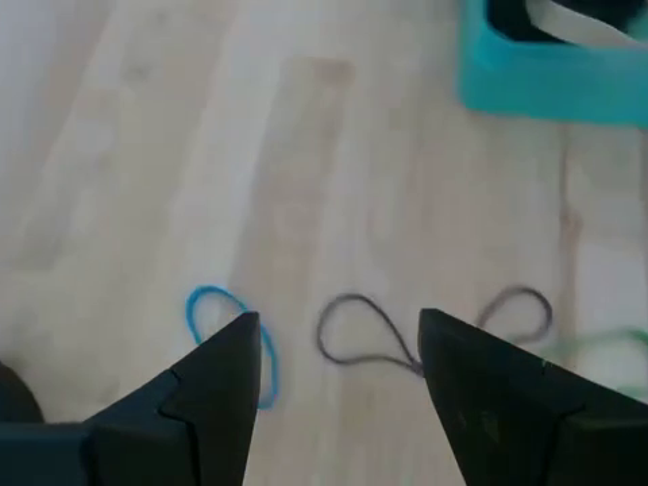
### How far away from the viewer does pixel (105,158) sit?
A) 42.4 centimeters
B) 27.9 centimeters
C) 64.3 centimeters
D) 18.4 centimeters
B

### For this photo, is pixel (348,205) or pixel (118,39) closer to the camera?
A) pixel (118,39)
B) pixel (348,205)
B

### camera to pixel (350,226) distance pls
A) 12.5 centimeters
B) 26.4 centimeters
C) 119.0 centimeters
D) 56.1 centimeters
B

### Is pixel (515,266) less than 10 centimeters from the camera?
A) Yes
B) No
B

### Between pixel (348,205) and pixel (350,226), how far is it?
1.3 centimeters.

